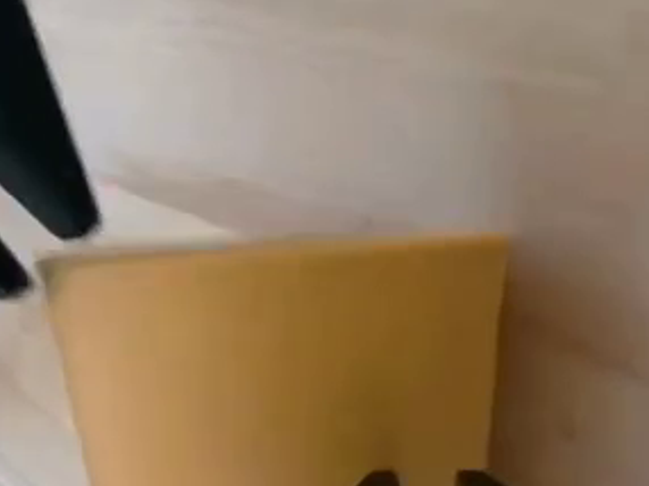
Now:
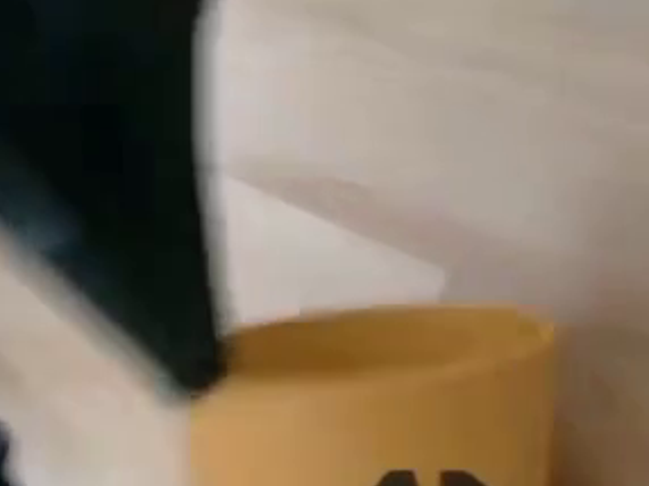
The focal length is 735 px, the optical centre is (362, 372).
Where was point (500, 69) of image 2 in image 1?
[396, 18]
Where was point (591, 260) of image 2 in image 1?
[531, 249]
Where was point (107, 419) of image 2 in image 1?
[21, 470]
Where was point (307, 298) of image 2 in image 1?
hidden
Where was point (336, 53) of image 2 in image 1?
[207, 20]
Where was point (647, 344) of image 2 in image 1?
[612, 351]
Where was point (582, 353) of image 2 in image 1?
[532, 367]
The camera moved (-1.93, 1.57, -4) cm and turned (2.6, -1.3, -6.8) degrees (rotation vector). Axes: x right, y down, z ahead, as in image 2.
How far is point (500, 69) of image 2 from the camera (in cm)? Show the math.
Match in image 1: (396, 18)
Lens distortion: small
Corrected for the turn = (396, 18) rotated by (-2.6, 1.3, 6.8) degrees = (451, 65)
Disparity in x = 451 - 500 = -49 px
Pixels from centre = 451 - 362 = 89 px
Depth = (focal length * move right - pixels from centre * move ahead) / disparity = (735 * (-1.93) - 89 * (-4)) / (-49) = (-1418.55 - (-356)) / (-49) = -1062.55 / (-49) = 21.7 cm
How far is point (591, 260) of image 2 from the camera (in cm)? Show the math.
Match in image 1: (531, 249)
Lens distortion: small
Corrected for the turn = (531, 249) rotated by (-2.6, 1.3, 6.8) degrees = (559, 304)
Disparity in y = 304 - 260 = 44 px
Pixels from centre = 304 - 372 = -68 px
Depth = (focal length * move down - pixels from centre * move ahead) / disparity = (735 * 1.57 - (-68) * (-4)) / 44 = (1153.95 - 272) / 44 = 881.95 / 44 = 20.0 cm
